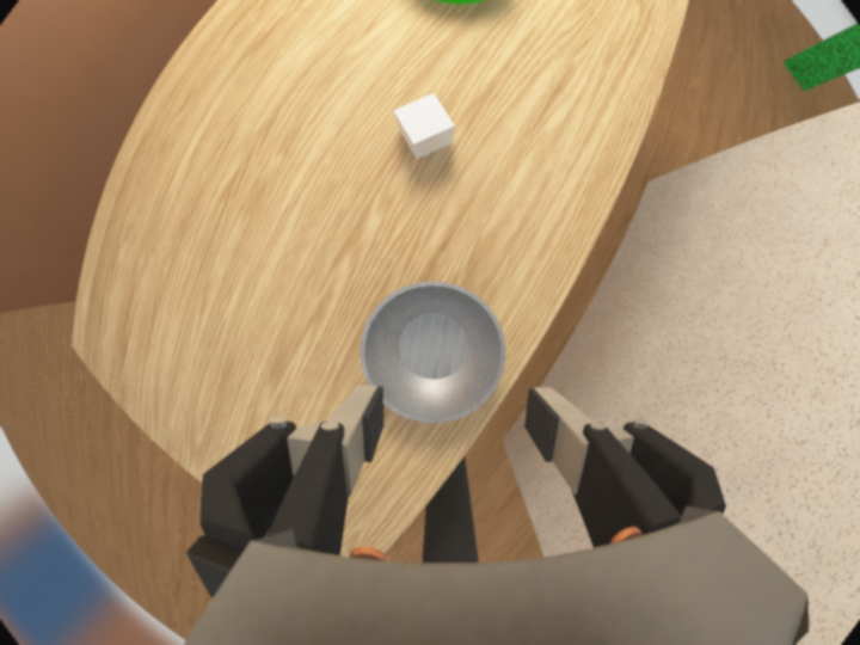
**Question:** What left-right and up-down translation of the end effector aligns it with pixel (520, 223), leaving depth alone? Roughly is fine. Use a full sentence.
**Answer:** The move is 6 cm to the right and 9 cm up.

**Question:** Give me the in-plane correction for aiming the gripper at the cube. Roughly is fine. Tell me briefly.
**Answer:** I'd say 1 cm to the left and 16 cm up.

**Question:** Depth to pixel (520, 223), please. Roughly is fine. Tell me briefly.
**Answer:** 24 cm from the camera.

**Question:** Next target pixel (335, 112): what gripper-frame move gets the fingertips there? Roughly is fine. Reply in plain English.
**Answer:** Should be 9 cm to the left, 20 cm up and 13 cm forward.

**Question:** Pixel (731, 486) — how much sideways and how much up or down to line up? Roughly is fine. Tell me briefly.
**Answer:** Go 37 cm to the right and 19 cm down.

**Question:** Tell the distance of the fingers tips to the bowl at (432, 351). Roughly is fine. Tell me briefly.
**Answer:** Around 13 cm to the bowl.

